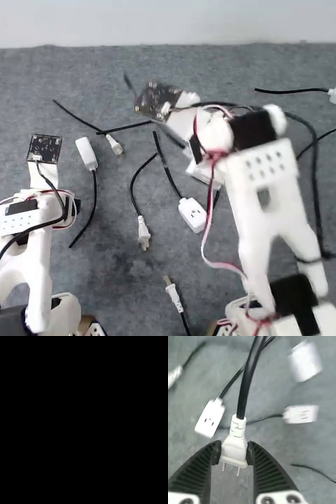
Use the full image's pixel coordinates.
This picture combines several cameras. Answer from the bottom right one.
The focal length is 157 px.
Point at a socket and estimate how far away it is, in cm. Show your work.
Position in the image: (210, 418)
Edge pixels: (202, 434), (220, 398)
Apparent size = √((220 - 202)² + (434 - 398)²) = 40 px
Actual size ≈ 6.5 cm
Depth = focal length · actual size / apparent size = 157 · 6.5 / 40 = 25.5 cm
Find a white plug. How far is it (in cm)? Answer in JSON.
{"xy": [234, 453], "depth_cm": 12.6}
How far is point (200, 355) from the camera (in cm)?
23.4
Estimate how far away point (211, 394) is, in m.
0.251
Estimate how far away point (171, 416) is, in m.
0.245
